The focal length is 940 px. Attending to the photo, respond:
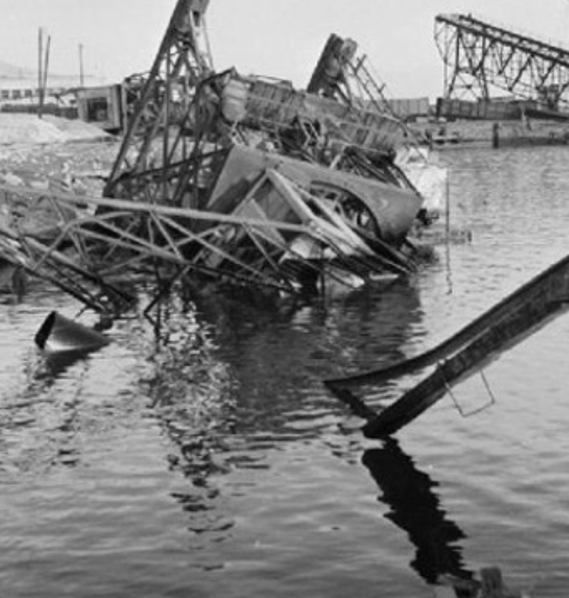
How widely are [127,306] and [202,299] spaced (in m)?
2.08

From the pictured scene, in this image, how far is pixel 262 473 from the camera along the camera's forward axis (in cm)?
1025

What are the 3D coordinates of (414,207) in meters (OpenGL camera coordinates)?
(3.58, 2.51, -25.64)

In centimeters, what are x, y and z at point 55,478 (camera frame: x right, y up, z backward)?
(-241, -187, -1019)

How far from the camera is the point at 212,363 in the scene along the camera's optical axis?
15436mm

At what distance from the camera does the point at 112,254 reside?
25142 mm

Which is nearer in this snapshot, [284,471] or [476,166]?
[284,471]

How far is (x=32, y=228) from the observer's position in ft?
87.7

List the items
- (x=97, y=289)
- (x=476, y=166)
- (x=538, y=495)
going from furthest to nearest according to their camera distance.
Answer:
(x=476, y=166), (x=97, y=289), (x=538, y=495)

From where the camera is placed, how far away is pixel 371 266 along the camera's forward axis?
921 inches

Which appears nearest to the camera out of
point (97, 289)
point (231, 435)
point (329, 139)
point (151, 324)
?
point (231, 435)

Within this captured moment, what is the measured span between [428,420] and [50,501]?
4684 millimetres

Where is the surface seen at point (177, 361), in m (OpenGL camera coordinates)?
(-1.75, -1.01, -15.59)

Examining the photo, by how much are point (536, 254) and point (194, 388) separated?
1569cm

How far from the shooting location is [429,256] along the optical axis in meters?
27.0

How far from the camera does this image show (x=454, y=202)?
43596mm

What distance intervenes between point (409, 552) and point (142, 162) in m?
18.3

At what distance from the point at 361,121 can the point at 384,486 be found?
20477mm

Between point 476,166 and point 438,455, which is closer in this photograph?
point 438,455

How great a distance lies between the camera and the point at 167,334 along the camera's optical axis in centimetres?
1781

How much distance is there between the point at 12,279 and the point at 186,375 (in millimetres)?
10777

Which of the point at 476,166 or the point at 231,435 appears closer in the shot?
the point at 231,435

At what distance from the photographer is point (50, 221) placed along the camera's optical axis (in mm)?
26227
